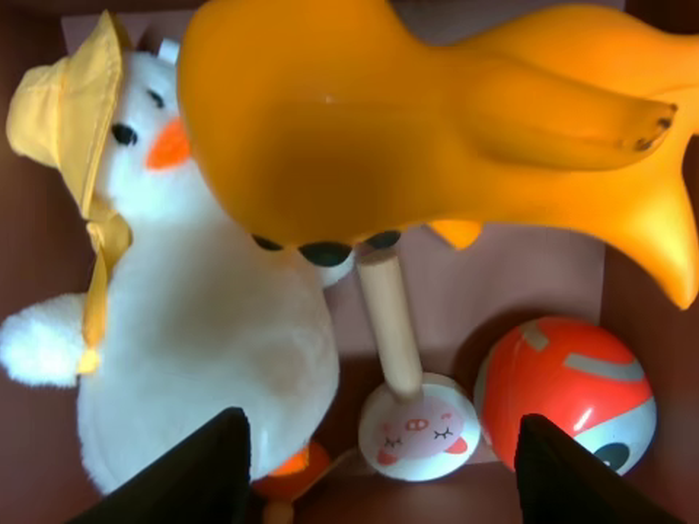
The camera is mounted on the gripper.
Operator: How far away from the viewer does the yellow hat at column 70, row 112 sit? (Unit: inches) Just the number.
Robot: 4.8
Operator: Estimate how far from the lens the surface at column 325, row 492 is. (Unit: inches) Just the number.
Robot: 8.0
Operator: i need the depth for the orange rubber duck at column 399, row 118
(Unit: inches) Just the number.
Robot: 3.9
Operator: 3 inches: is the red-orange ball at column 568, row 386 farther than that from the camera? Write 1 for yes and 0 for no.
Robot: 1
Operator: Tell me how far into the scene the stick at column 391, row 323 sits, measured from the camera. (Unit: inches) Just the number.
Robot: 7.0
Operator: camera to the surface at column 236, row 120 distance pls
(Unit: inches) Just the number.
Robot: 4.1
